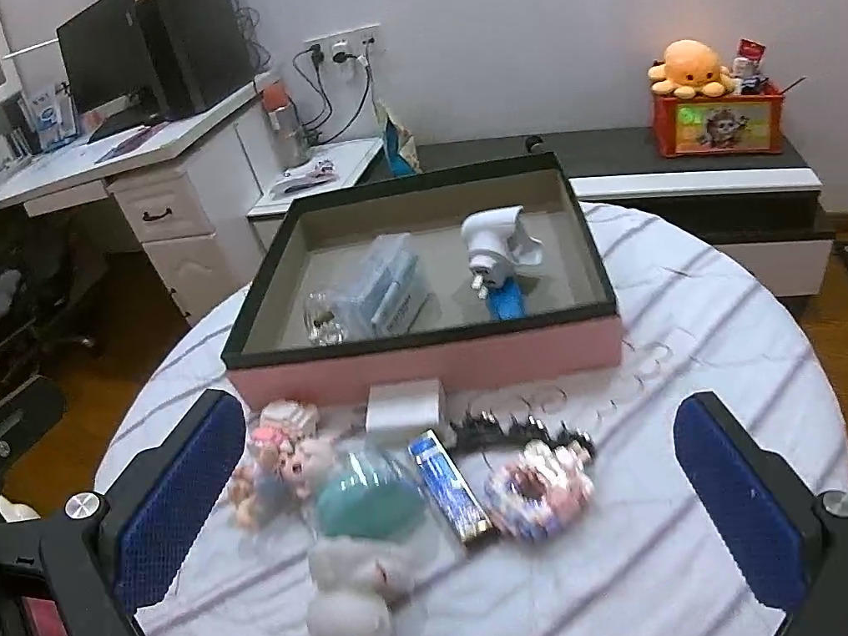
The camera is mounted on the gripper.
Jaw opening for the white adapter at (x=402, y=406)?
roughly 5.4 cm
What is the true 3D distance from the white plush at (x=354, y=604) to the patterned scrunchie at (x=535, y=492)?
Close to 11.3 cm.
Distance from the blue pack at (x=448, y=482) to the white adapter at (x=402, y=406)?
Roughly 6.6 cm.
